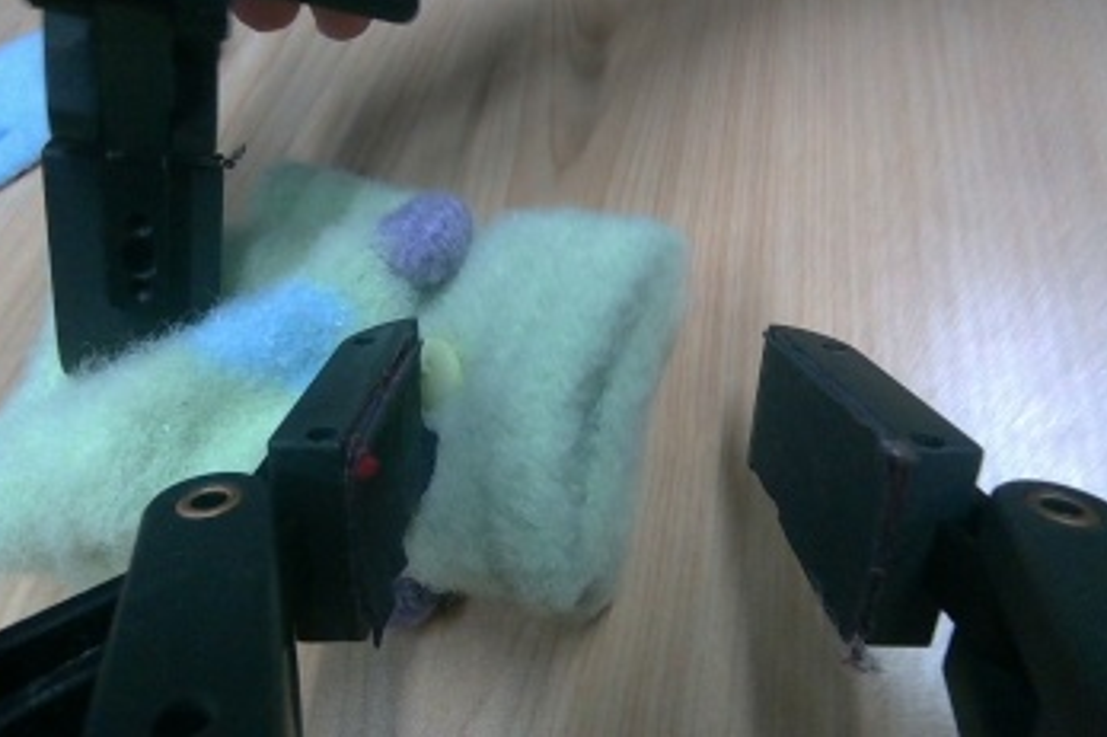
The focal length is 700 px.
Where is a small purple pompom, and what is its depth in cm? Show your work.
Location: (425, 234)
Endpoints: (391, 264), (468, 213)
Apparent span = sqrt((468 - 391)**2 + (264 - 213)**2) = 92 px
Physical span ~ 1.5 cm
Distance = focal length * physical span / apparent span = 700 * 1.5 / 92 = 11.4 cm
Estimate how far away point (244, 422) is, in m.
0.10
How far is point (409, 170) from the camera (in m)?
0.18
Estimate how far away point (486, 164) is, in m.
0.17
